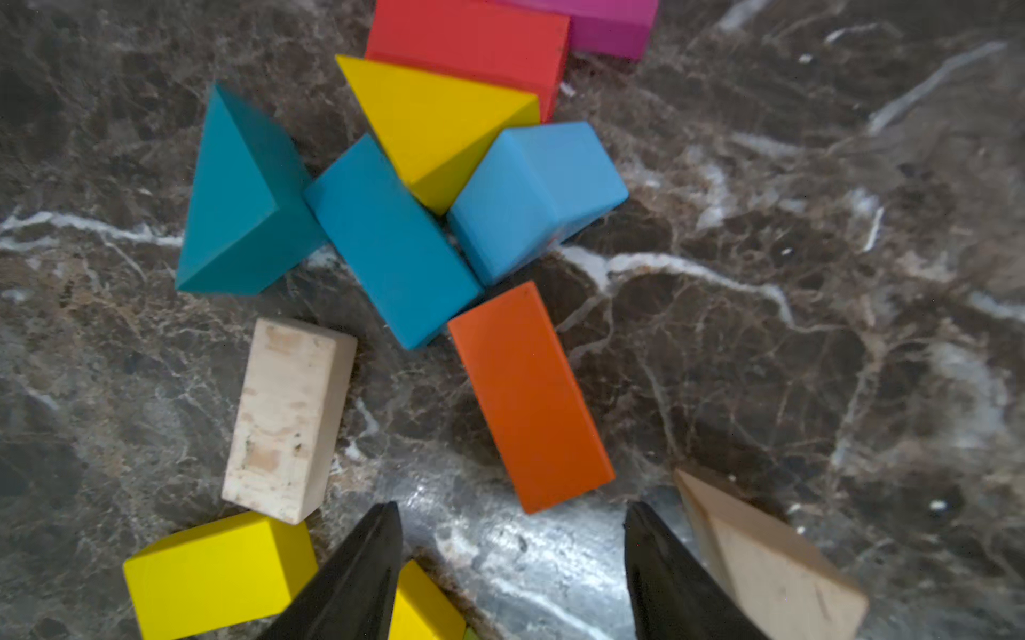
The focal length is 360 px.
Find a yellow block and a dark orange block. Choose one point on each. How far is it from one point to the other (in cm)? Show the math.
Yellow block: at (222, 574), depth ≈ 12.1 cm
Dark orange block: at (507, 341), depth ≈ 10.6 cm
Gap across the image ≈ 12.2 cm
Depth gap = 12.1 - 10.6 = 1.5 cm
Distance = √(gap across the image² + depth gap²) = √(12.2² + 1.5²) = 12.3 cm
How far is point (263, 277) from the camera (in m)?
0.124
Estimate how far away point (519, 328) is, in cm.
10.6
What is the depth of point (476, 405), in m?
0.123
